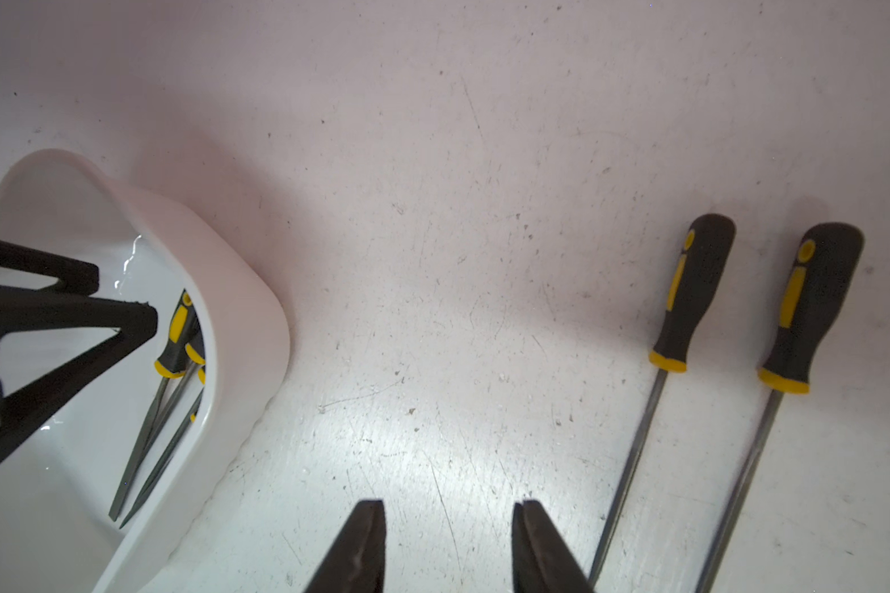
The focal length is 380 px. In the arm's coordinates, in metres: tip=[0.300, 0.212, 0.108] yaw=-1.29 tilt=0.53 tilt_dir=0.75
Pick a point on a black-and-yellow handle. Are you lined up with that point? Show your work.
Black-and-yellow handle: at (827, 256)
Going straight down, the gripper lands at: (508, 416)
Error right in the picture ≈ 0.120 m
Error up in the picture ≈ 0.069 m
Picture right, in the arm's axes = (cos(yaw), sin(yaw)) = (cos(-1.29), sin(-1.29)) = (0.277, -0.961)
Picture up, in the arm's axes = (-sin(yaw), cos(yaw)) = (0.961, 0.277)
Move = error right * picture right + error up * picture up = 0.120 * (0.277, -0.961) + 0.069 * (0.961, 0.277) = (0.100, -0.096) m
Target = tip + move = (0.300, 0.212) + (0.100, -0.096) = (0.400, 0.116) m
Length of the move = sqrt(0.100^2 + (-0.096)^2) = 0.139 m
Lined up (within 0.02 m)? 0.139 >= 0.02, so no
